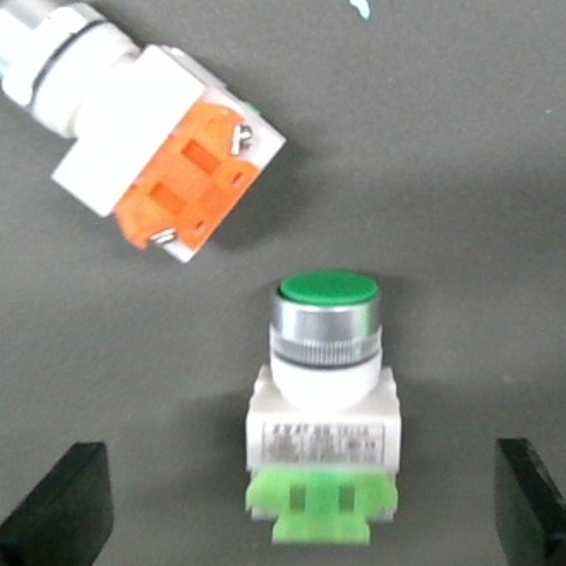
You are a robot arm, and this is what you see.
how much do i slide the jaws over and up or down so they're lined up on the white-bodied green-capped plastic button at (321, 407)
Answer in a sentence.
Jog 4 millimeters to the right and 21 millimeters up.
